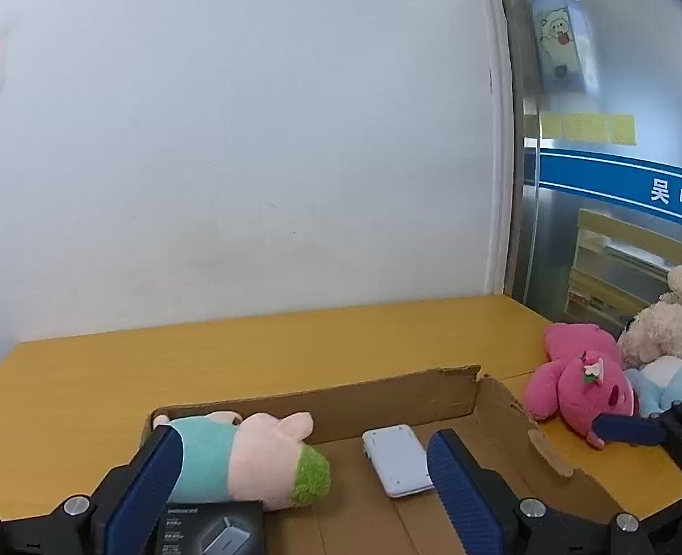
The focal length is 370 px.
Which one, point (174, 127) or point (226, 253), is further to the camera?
point (226, 253)

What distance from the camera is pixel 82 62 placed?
0.556 metres

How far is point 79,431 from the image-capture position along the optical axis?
0.408 meters

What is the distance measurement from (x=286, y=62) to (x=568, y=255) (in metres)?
0.851

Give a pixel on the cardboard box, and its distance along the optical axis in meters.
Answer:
(397, 399), 0.459 meters

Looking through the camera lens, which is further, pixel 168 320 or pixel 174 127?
pixel 168 320

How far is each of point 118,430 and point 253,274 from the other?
0.469 meters

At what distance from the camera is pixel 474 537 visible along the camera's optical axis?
0.072 meters

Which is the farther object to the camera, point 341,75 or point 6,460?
point 341,75

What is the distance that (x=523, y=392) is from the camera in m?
0.554

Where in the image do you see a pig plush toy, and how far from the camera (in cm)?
(248,459), 29.9 cm

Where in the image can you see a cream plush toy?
(667, 327)

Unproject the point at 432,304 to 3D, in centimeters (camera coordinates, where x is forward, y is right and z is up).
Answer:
(93.7, 23.8, -6.7)

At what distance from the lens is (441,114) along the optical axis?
84.5cm

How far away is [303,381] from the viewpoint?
1.921 feet

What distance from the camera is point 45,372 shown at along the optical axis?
1.809ft

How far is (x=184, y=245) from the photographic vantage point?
75.3 cm

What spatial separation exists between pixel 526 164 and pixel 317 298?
2.339 feet

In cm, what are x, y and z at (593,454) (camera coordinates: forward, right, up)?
(39.1, 37.6, -23.5)

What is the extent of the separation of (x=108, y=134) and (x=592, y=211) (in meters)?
1.138
